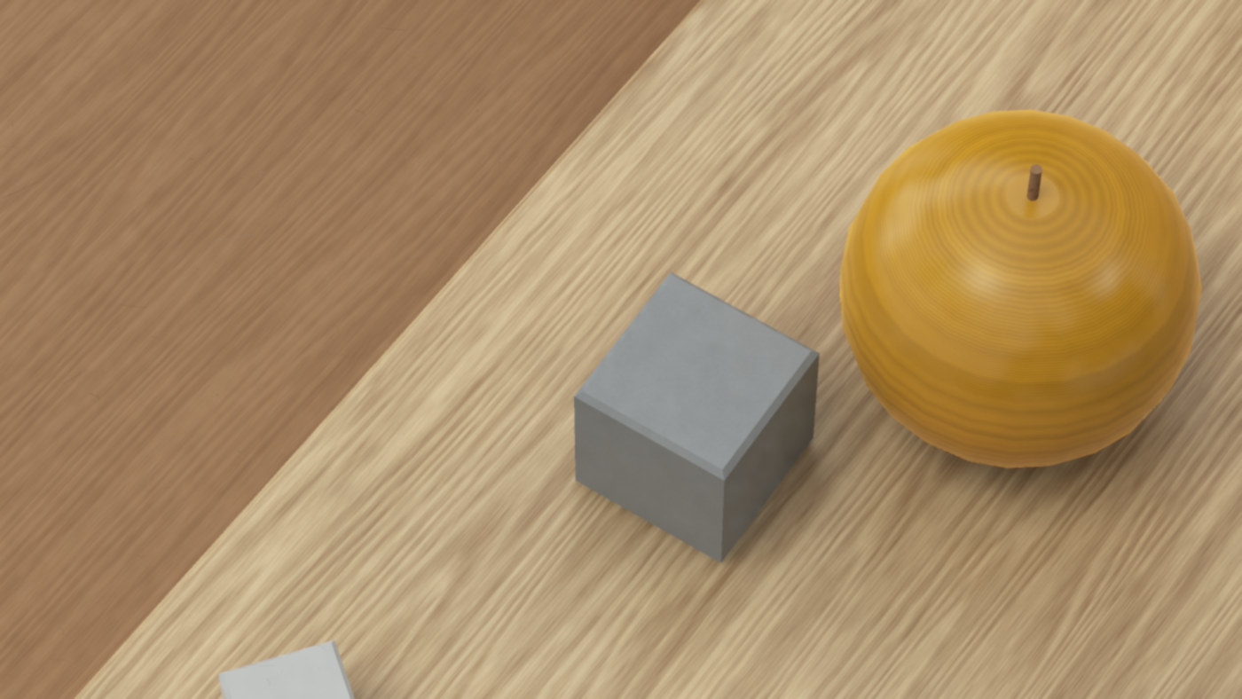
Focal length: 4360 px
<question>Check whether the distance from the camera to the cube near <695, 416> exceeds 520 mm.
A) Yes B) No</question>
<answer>A)</answer>
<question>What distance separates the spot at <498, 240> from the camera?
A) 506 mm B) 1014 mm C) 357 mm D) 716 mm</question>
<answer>B)</answer>
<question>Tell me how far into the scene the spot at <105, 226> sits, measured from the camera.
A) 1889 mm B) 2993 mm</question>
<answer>A)</answer>
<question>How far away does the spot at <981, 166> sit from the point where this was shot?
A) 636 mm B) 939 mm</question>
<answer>B)</answer>
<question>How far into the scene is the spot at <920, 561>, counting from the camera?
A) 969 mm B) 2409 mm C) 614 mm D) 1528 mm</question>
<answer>A)</answer>
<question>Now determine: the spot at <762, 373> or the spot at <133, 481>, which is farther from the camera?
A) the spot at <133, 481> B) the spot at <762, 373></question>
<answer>A)</answer>
